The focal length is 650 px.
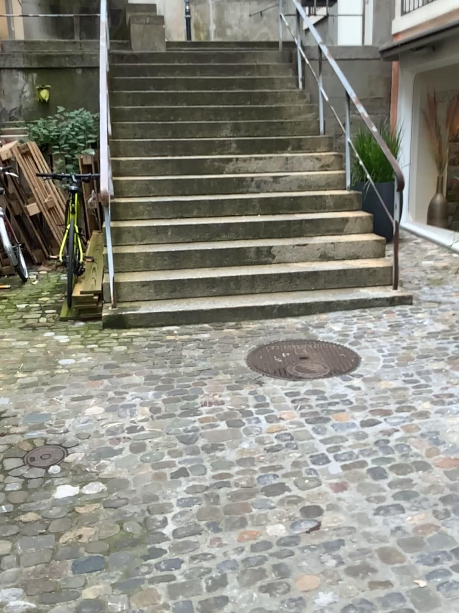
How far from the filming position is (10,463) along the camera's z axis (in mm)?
2925

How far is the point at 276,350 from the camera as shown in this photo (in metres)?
4.14

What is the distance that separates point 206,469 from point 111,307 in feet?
7.49

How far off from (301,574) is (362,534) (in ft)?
1.02

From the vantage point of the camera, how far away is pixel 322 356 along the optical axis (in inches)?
158

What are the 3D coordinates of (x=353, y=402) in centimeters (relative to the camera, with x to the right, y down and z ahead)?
(65, 51, 341)

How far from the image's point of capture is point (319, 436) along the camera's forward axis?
10.1ft

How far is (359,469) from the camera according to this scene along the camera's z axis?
2779mm

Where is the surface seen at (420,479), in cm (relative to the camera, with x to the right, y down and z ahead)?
(79, 72, 268)

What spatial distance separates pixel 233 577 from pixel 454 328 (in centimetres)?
279

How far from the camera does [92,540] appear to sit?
240cm

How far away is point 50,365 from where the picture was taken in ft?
13.1

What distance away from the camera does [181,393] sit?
11.9 ft

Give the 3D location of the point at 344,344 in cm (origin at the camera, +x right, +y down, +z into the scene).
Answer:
(75, 25, 425)

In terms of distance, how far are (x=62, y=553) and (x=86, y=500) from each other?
1.05 ft

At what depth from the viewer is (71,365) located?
4.00m
